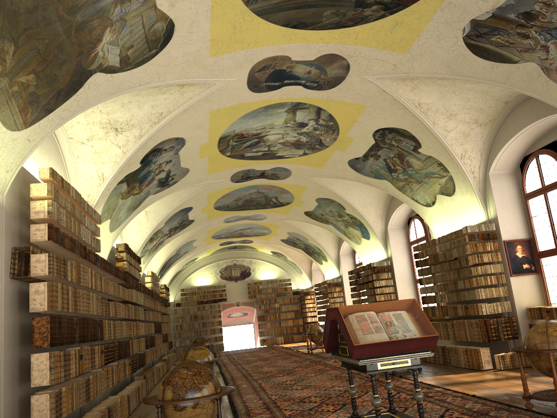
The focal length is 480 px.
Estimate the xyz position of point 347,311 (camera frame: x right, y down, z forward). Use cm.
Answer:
(103, 138, 719)

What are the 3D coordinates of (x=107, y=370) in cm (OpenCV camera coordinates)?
(-407, 362, 1150)

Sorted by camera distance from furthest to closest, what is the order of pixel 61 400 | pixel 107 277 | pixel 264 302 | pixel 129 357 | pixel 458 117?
pixel 264 302 > pixel 129 357 > pixel 107 277 > pixel 458 117 > pixel 61 400

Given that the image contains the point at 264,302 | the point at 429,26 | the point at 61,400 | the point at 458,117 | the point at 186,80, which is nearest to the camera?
the point at 61,400

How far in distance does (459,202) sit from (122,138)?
9.90 metres

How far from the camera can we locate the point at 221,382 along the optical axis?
53.5 ft

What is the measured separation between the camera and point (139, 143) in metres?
11.7

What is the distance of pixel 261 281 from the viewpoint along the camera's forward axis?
37.0 m

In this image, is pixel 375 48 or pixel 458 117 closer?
pixel 375 48

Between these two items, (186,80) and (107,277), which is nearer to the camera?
(186,80)

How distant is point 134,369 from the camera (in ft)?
50.5

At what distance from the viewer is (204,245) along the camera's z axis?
105 ft

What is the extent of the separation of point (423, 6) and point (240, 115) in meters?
5.69

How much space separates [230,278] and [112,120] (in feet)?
89.7

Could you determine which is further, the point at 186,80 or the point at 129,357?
the point at 129,357

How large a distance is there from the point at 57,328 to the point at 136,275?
33.7ft

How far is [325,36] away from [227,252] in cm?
2907

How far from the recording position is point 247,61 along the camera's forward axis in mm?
10464

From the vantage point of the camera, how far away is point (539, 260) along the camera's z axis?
13.1 metres

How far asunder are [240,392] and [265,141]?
7.64m

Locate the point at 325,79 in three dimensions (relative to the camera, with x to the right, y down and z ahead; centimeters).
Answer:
(115, -340, 1180)

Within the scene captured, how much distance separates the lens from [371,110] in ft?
43.2

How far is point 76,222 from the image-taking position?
957 cm
